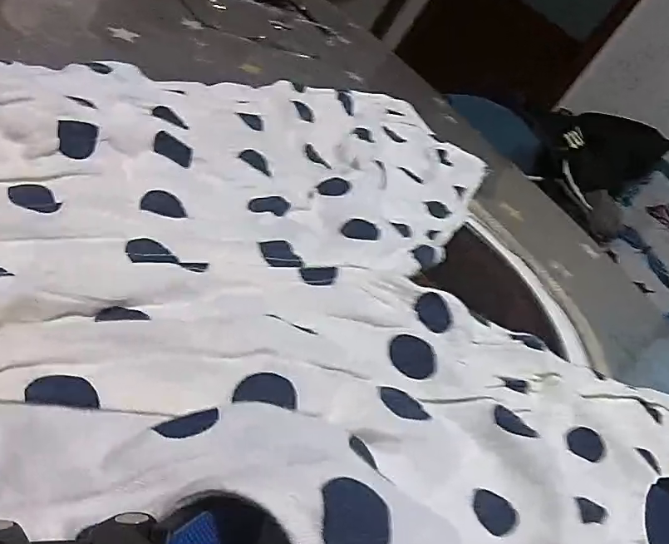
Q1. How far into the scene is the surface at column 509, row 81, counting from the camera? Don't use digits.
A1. Two hundred fifty-one centimetres

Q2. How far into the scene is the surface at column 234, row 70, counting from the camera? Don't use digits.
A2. Forty-three centimetres

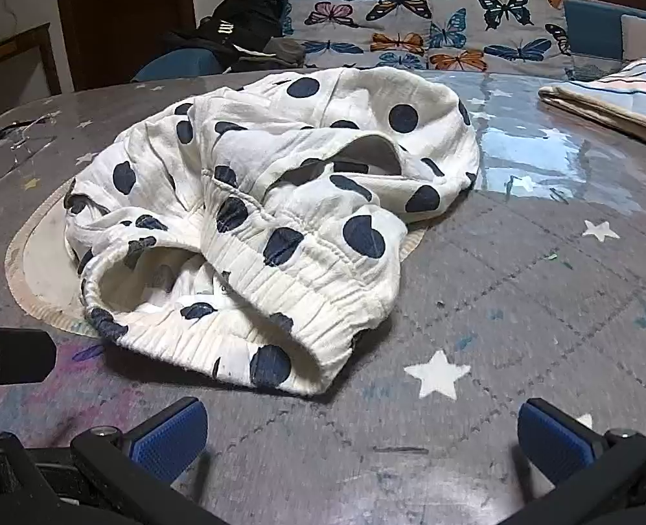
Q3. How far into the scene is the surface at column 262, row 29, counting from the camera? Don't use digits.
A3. One hundred sixty-eight centimetres

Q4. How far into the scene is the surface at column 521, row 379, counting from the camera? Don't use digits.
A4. Seventeen centimetres

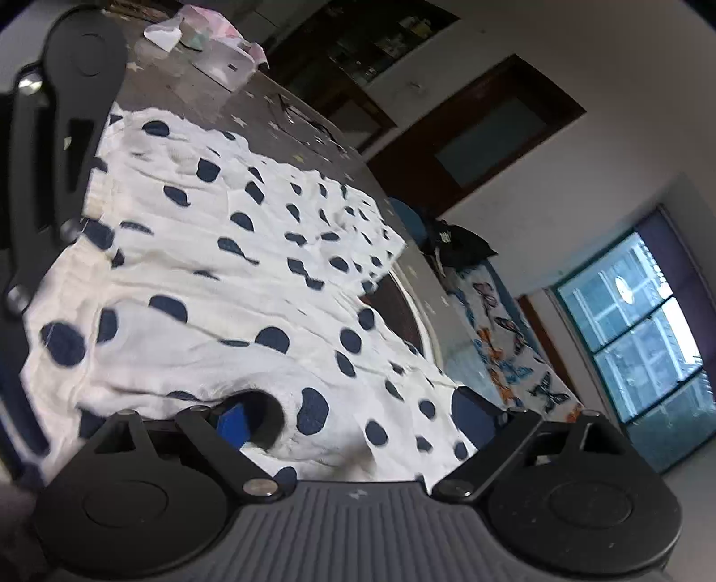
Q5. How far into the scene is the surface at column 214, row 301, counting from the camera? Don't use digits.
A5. Sixteen centimetres

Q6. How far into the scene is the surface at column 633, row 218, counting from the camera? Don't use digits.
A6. One hundred seventy-four centimetres

